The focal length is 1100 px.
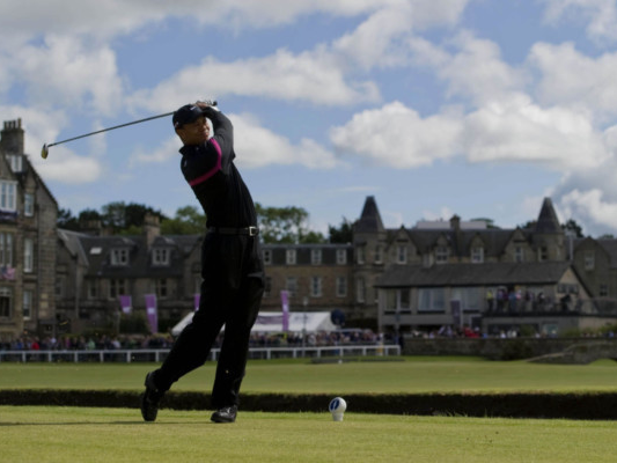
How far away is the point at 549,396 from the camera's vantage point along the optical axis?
47.5 feet

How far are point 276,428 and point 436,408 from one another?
6.05 metres

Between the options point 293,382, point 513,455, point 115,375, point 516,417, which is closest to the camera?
point 513,455

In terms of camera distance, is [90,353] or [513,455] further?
[90,353]

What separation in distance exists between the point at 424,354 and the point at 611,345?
18118 mm

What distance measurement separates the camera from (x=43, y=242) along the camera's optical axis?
75042 mm

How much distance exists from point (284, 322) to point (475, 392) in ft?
163

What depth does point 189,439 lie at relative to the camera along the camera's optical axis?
24.8 feet

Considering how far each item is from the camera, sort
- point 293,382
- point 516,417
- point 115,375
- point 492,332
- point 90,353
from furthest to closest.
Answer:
point 492,332, point 90,353, point 115,375, point 293,382, point 516,417

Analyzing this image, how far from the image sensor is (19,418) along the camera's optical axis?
9597 mm

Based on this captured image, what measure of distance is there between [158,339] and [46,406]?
151 feet

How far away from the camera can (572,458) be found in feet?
22.2

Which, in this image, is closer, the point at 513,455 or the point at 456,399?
the point at 513,455

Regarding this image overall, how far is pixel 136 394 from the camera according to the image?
15471mm

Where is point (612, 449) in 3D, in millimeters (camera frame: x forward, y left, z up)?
(7382, -2058, -1475)

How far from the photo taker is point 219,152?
31.3 ft

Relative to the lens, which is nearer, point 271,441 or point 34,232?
point 271,441

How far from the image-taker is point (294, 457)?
6554mm

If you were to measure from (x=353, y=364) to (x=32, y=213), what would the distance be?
35516 mm

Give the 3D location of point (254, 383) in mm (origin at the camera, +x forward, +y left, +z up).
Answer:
(26004, 1285, -3599)

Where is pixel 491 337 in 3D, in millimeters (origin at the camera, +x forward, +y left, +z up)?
(61070, -10203, -5910)

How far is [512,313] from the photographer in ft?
234

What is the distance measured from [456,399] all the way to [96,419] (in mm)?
6052
